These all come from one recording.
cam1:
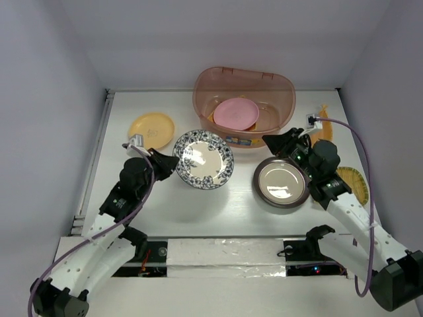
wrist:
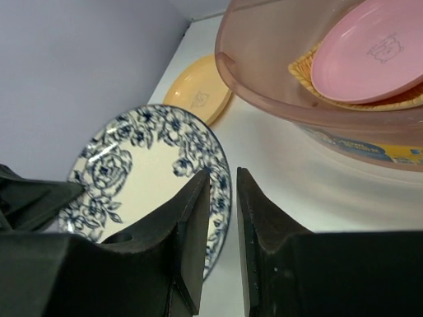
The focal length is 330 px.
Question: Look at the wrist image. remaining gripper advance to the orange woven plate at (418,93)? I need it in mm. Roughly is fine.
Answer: 167

